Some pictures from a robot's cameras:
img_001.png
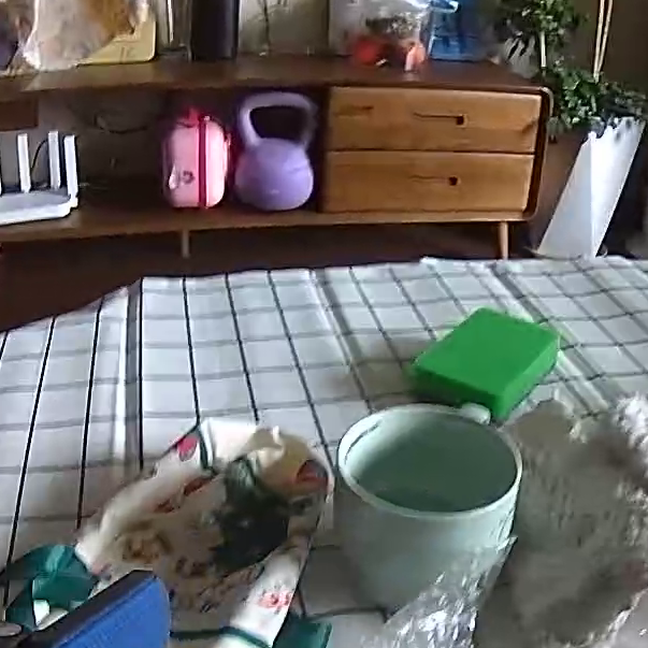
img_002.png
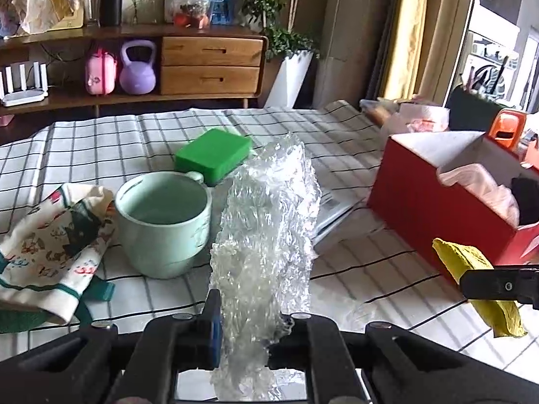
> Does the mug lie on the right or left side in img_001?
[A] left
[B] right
B
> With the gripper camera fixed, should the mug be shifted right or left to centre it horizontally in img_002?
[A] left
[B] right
B
